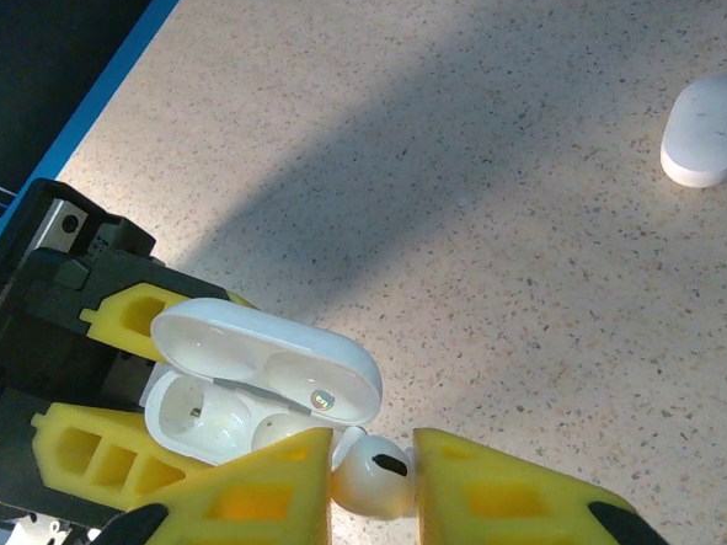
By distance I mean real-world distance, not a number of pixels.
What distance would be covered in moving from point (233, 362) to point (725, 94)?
281 mm

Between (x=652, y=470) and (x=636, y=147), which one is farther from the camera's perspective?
(x=636, y=147)

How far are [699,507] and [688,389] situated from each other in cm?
5.4

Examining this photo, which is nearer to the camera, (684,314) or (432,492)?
(432,492)

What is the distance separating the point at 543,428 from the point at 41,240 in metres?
0.247

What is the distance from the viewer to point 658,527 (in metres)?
0.226

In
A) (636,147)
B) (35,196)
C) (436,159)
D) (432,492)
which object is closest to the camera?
(432,492)

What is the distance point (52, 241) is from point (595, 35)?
0.341m

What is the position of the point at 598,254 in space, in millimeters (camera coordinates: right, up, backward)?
(136, 11, -277)

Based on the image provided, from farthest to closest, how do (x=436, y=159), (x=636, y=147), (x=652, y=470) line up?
(x=436, y=159) → (x=636, y=147) → (x=652, y=470)

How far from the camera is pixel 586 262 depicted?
27.8 cm

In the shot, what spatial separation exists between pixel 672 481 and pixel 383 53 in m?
0.356

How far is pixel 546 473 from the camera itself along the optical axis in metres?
0.071

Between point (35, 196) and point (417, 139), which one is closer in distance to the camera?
point (35, 196)

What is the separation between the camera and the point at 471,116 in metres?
0.343

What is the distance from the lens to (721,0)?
11.49 inches

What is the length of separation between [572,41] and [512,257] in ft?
0.528

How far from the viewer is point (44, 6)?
0.544 metres

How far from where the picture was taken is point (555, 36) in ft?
1.096

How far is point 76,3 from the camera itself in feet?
1.850

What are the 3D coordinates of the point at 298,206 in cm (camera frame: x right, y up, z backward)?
(-5.2, 5.3, -38.7)

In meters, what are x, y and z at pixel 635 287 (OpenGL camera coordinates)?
(0.150, -0.008, -0.263)

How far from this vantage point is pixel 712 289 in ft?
0.810
